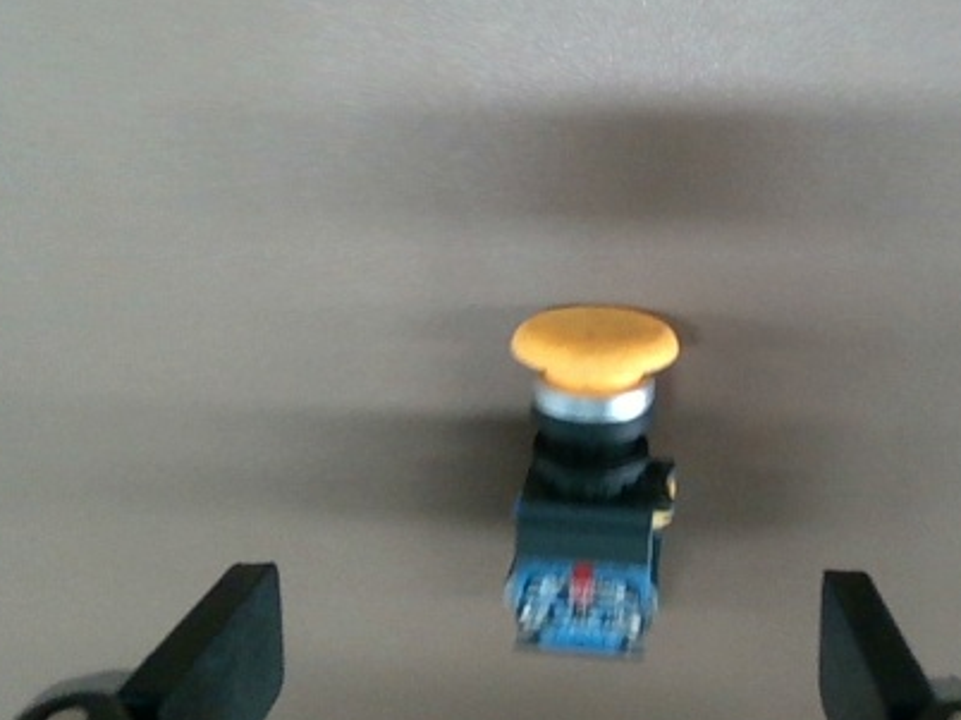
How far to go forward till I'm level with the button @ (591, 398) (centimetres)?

approximately 5.0cm

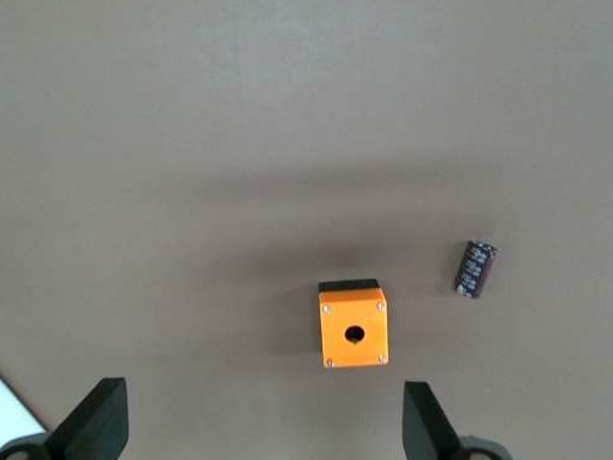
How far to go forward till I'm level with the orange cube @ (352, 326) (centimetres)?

approximately 34.2cm

